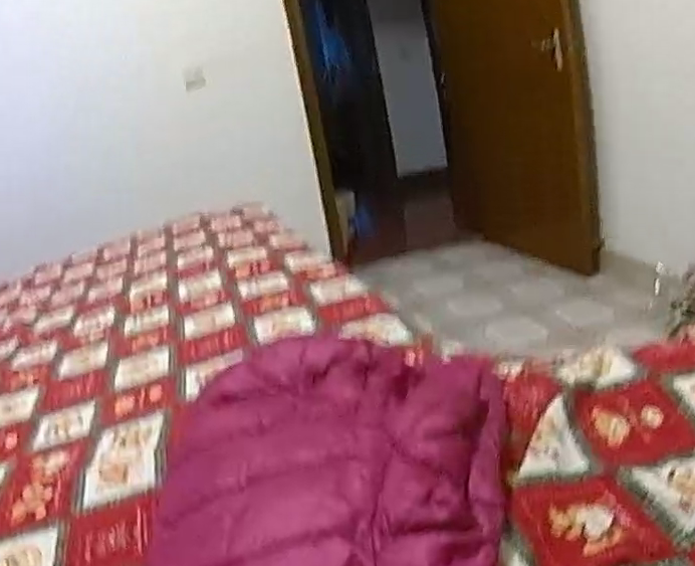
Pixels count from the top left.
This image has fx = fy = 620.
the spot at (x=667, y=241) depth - 175.7 cm
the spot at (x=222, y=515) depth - 29.1 cm
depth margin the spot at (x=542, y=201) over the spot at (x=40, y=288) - 107.9 cm
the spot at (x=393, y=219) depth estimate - 333.4 cm
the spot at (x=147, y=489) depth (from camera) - 43.7 cm
